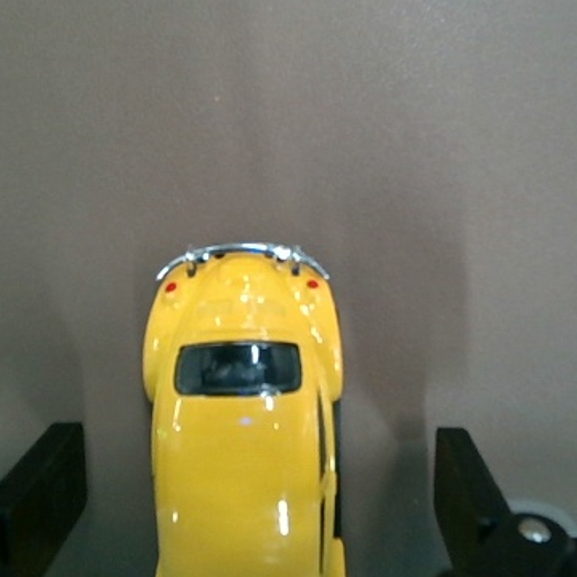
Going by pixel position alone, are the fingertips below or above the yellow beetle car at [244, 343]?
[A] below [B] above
A
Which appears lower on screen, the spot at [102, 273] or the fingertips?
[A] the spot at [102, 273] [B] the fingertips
B
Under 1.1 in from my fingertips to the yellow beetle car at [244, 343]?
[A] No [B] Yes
A
